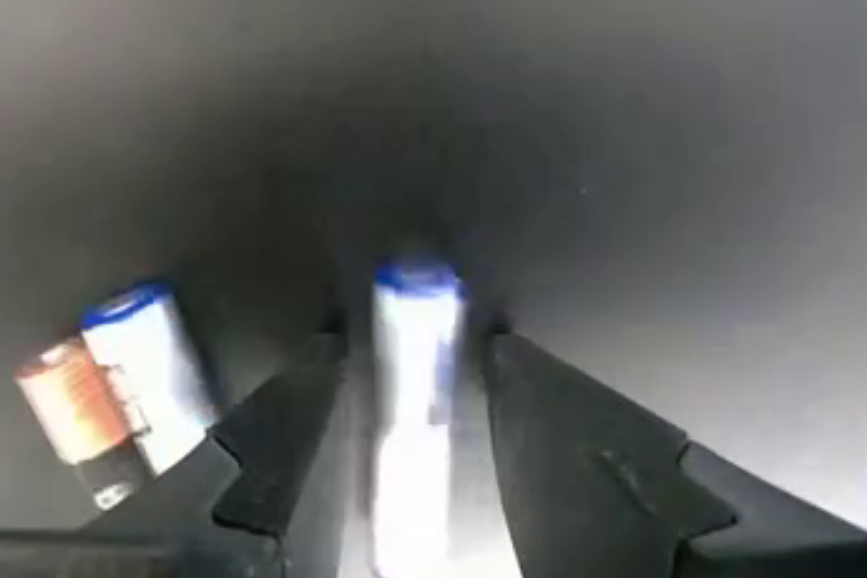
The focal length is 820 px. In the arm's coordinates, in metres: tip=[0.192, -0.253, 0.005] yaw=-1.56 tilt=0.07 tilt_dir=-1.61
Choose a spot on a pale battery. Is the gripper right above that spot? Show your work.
Pale battery: at (410, 420)
Spot straight below the gripper: (416, 362)
Gap right in the image ≈ -0.001 m
Gap up in the image ≈ -0.006 m
Image right, in the arm's axes = (cos(yaw), sin(yaw)) = (cos(-1.56), sin(-1.56)) = (0.011, -1.000)
Image up, in the arm's axes = (-sin(yaw), cos(yaw)) = (1.000, 0.011)
Move = gap right × image right + gap up × image up = -0.001 × (0.011, -1.000) + (-0.006) × (1.000, 0.011) = (-0.006, 0.001) m
New position = tip + move = (0.192, -0.253) + (-0.006, 0.001) = (0.186, -0.252) m
Length of the move = √((-0.006)² + 0.001²) = 0.006 m
Lined up (within 0.02 m)? 0.006 < 0.02, so yes
